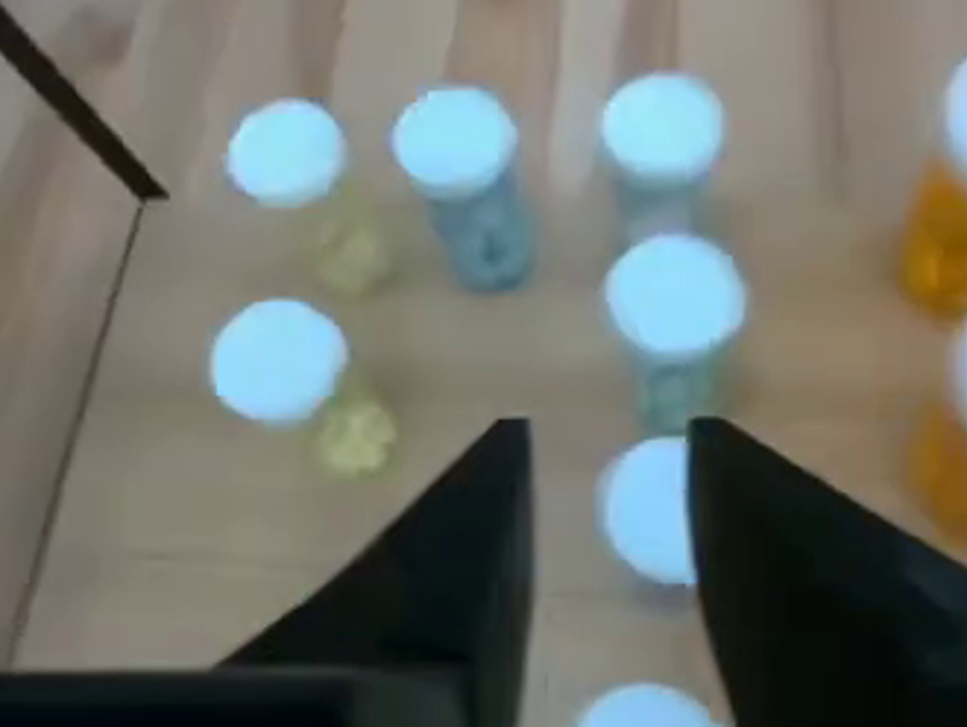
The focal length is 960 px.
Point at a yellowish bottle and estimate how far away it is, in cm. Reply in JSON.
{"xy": [288, 382], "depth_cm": 19.5}
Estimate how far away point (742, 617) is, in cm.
8.7
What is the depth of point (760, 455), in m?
0.09
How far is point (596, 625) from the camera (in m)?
0.23
